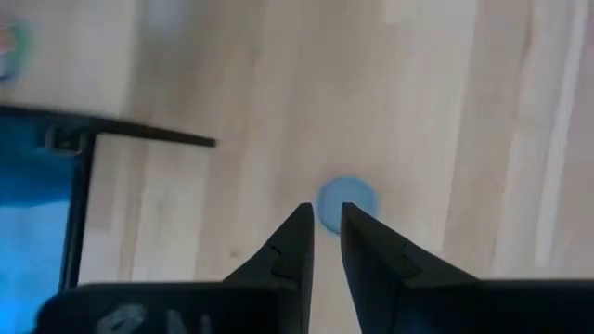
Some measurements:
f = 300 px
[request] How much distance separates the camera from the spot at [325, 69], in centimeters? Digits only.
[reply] 33.9
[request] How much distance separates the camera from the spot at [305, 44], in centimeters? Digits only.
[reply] 34.6
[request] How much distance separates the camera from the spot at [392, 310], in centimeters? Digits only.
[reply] 6.2
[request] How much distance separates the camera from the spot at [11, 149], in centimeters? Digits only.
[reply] 38.2
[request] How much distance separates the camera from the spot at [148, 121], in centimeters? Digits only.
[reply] 40.4
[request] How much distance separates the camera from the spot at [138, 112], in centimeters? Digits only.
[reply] 40.8
